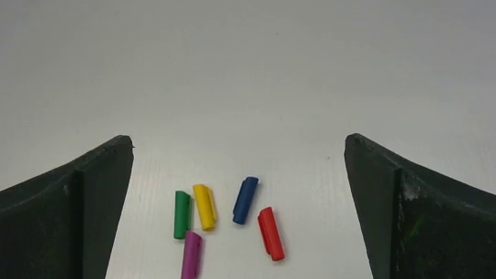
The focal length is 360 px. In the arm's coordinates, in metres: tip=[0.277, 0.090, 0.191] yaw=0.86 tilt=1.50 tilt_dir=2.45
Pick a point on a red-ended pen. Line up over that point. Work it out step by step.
Red-ended pen: pixel (267, 222)
Going straight down, the gripper lands at: (288, 243)
Error right in the picture ≈ -0.014 m
Error up in the picture ≈ 0.015 m
Picture right, in the arm's axes = (cos(yaw), sin(yaw)) = (cos(0.86), sin(0.86)) = (0.652, 0.758)
Picture up, in the arm's axes = (-sin(yaw), cos(yaw)) = (-0.758, 0.652)
Move = error right · picture right + error up · picture up = -0.014 · (0.652, 0.758) + 0.015 · (-0.758, 0.652) = (-0.020, -0.001) m
Target = tip + move = (0.277, 0.090) + (-0.020, -0.001) = (0.257, 0.089) m
Distance to move = √((-0.020)² + (-0.001)²) = 0.02002 m
Lined up to begin with (within 0.02 m)? 0.02002 ≥ 0.02, so no
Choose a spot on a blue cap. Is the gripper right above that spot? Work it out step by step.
Blue cap: pixel (249, 185)
Going straight down, the gripper lands at: (288, 243)
Error right in the picture ≈ -0.029 m
Error up in the picture ≈ 0.049 m
Picture right, in the arm's axes = (cos(yaw), sin(yaw)) = (cos(0.86), sin(0.86)) = (0.652, 0.758)
Picture up, in the arm's axes = (-sin(yaw), cos(yaw)) = (-0.758, 0.652)
Move = error right · picture right + error up · picture up = -0.029 · (0.652, 0.758) + 0.049 · (-0.758, 0.652) = (-0.056, 0.010) m
Target = tip + move = (0.277, 0.090) + (-0.056, 0.010) = (0.221, 0.100) m
Distance to move = √((-0.056)² + 0.010²) = 0.057 m
Lined up (within 0.02 m)? 0.057 ≥ 0.02, so no
